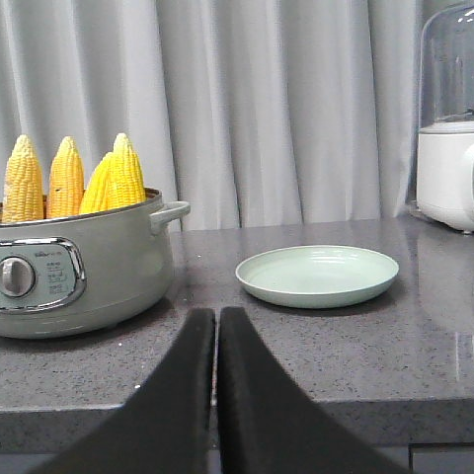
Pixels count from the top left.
1. How far does the pot lie from the point of view of this shot? In m, please.
About 0.491 m from the camera.
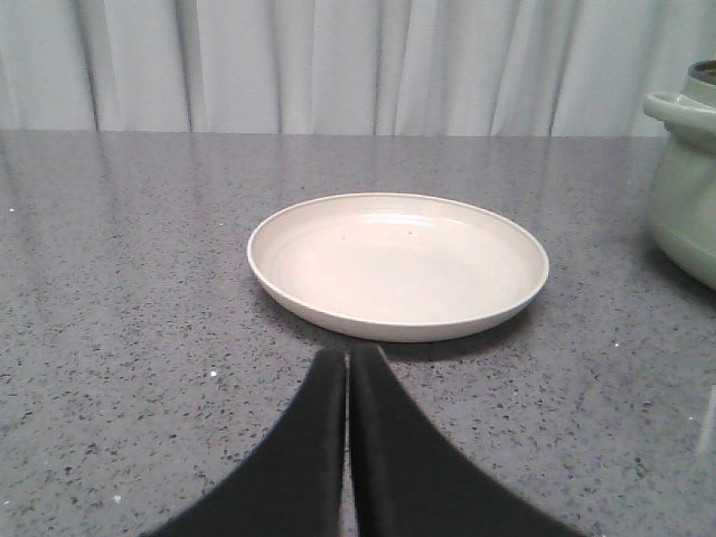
2. How far does the cream plate lie from the point of view of this shot? In m, please.
About 0.387 m from the camera.
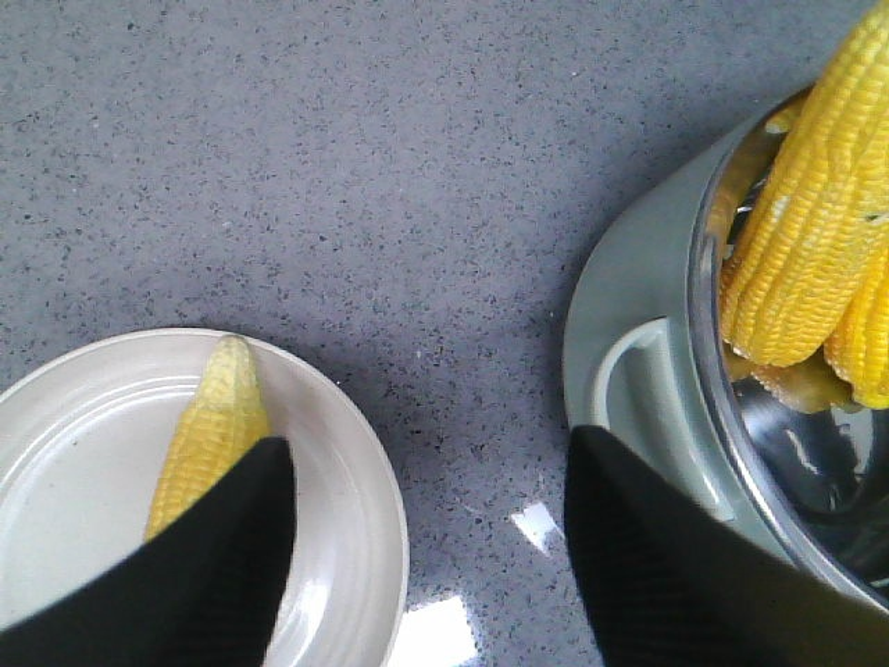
3. How far does the cream plate lie from the point of view of this shot? In m, please.
About 0.313 m from the camera.
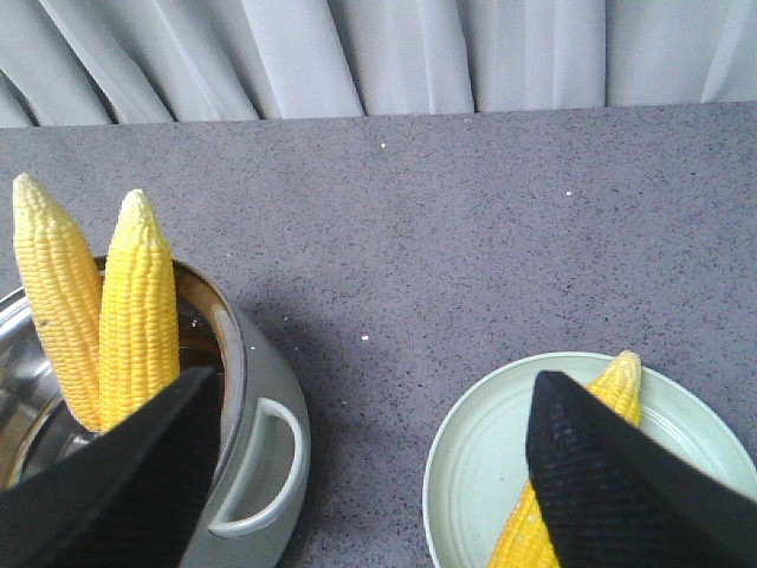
4. How far does the green plate lie from the point of view of this shot? In m, please.
About 0.390 m from the camera.
